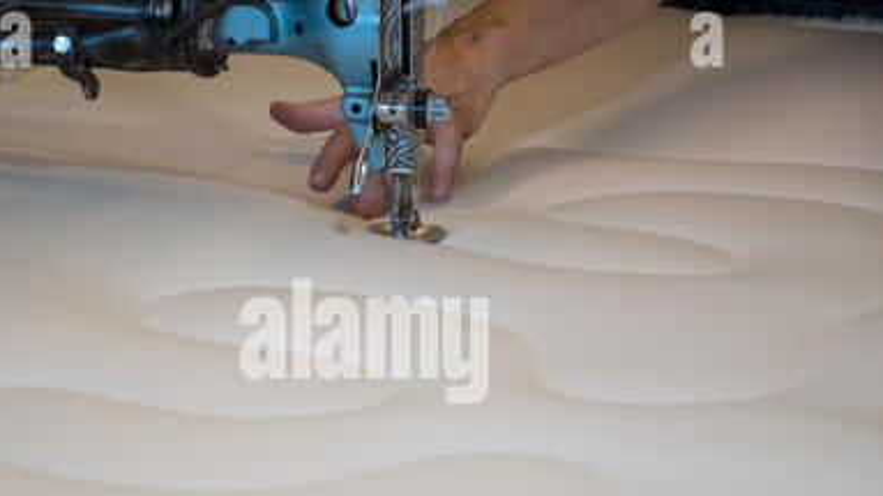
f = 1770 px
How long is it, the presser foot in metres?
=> 0.05
